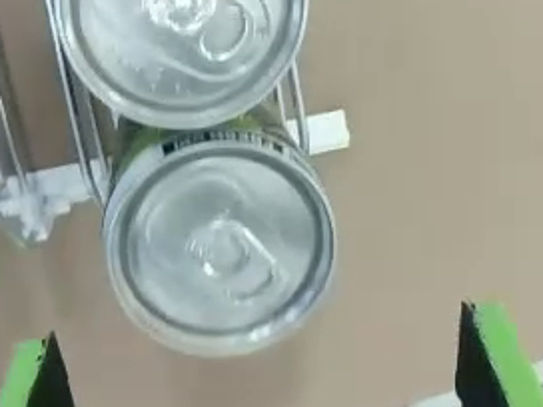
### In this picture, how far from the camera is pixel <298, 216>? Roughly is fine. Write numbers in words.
One hundred sixty-seven millimetres

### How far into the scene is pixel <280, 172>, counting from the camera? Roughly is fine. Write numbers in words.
One hundred sixty-three millimetres

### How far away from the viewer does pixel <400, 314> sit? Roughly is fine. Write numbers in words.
Three hundred fifty-six millimetres

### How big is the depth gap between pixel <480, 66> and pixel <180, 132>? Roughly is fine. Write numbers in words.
One hundred fifty-five millimetres

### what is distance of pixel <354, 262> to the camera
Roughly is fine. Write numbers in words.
Three hundred forty-one millimetres

